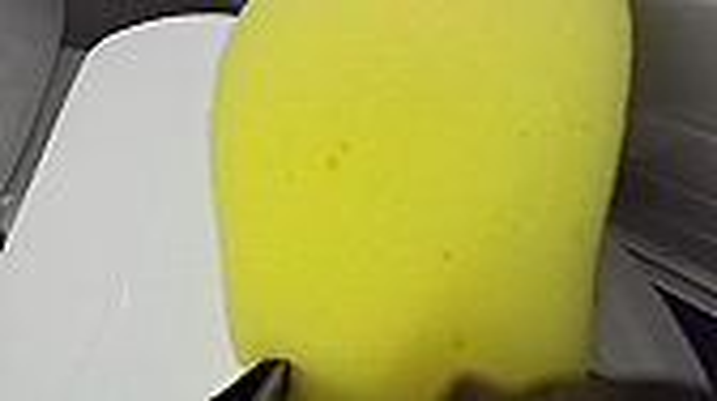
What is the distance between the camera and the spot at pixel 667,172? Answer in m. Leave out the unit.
0.191
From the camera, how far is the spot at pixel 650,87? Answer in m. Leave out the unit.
0.139
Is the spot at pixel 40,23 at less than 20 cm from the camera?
no
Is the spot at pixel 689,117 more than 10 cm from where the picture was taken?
yes
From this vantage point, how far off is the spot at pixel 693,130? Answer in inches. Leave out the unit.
5.8
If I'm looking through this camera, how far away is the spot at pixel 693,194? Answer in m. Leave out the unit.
0.197
